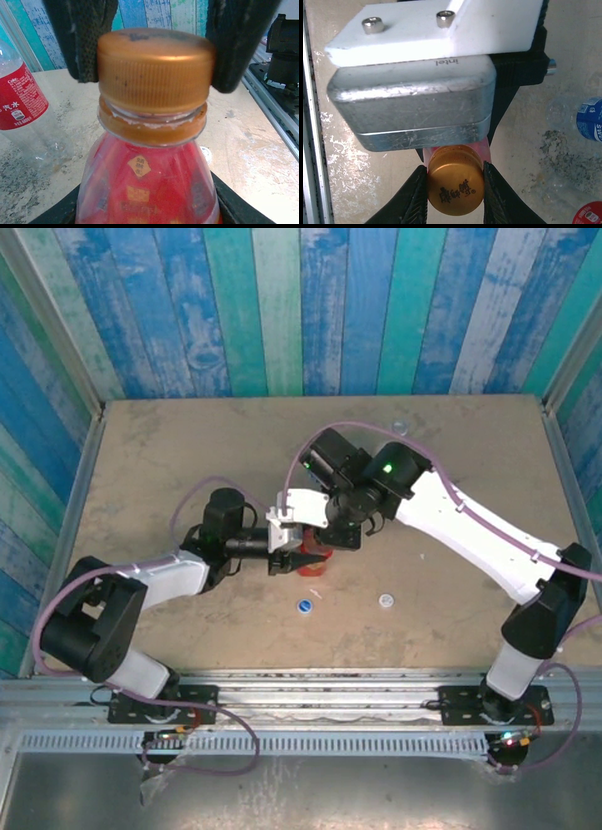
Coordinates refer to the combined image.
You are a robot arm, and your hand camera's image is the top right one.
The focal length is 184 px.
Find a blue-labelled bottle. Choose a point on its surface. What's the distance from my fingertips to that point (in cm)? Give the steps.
Where the fingertips would meet: at (455, 173), depth ≈ 9.6 cm
Blue-labelled bottle: at (590, 119), depth ≈ 24.3 cm
Forward = object depth - fingertip depth = 24.3 - 9.6 = 14.7 cm
Right of the fingertips ≈ 18.3 cm
Down from the fingertips ≈ -2.1 cm
Distance = √(forward² + right² + down²) = √(14.7² + 18.3² + (-2.1)²) = 23.6 cm
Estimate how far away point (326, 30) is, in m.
0.27
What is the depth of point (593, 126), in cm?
24.0
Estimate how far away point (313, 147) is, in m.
0.28
